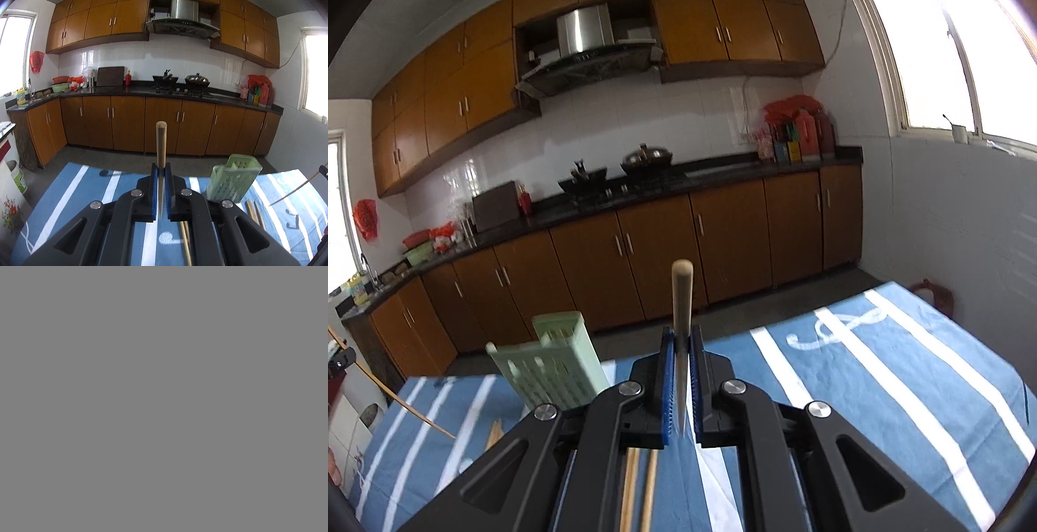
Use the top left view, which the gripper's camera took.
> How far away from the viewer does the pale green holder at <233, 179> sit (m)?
0.283 metres
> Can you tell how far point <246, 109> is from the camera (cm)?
134.9 centimetres
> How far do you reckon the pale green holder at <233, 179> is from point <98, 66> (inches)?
82.9 inches
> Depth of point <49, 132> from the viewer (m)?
1.131 metres
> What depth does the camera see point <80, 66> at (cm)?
161.8 centimetres
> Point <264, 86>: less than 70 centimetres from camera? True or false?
false
